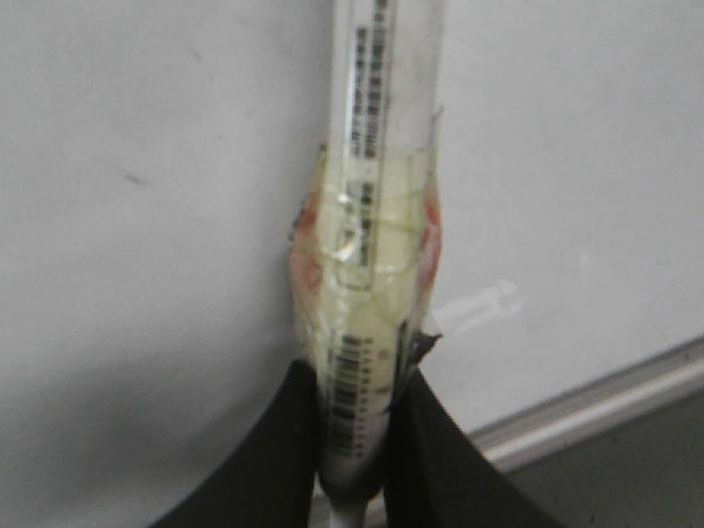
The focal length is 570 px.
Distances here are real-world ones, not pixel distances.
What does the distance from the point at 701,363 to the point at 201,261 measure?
14.7 cm

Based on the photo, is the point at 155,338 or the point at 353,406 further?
the point at 155,338

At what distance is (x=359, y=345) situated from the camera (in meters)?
0.094

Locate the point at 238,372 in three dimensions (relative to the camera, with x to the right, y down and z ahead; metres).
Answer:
(-0.027, 0.026, 0.139)

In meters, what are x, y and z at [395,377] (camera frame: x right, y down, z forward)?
(0.007, 0.019, 0.098)

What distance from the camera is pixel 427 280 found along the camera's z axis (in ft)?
0.304

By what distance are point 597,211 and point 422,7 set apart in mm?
88

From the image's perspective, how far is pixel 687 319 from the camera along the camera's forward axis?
0.545 ft

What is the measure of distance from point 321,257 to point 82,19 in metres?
0.059

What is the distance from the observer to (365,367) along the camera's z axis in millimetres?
95

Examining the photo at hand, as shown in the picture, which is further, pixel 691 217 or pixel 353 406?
pixel 691 217

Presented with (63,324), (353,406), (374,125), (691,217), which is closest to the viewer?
(374,125)

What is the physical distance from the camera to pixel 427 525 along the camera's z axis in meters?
0.071

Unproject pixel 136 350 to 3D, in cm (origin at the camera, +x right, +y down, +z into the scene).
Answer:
(-4.8, 1.9, 13.1)

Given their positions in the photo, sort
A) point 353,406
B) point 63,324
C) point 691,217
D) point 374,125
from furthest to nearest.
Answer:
point 691,217 > point 63,324 > point 353,406 > point 374,125

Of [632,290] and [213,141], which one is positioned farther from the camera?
[632,290]

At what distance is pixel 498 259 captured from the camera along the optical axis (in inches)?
5.56

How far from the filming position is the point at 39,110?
0.341 feet

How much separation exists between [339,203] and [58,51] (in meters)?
0.059

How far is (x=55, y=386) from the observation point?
0.131 meters

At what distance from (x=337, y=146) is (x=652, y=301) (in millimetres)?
118

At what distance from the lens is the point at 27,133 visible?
0.105 meters
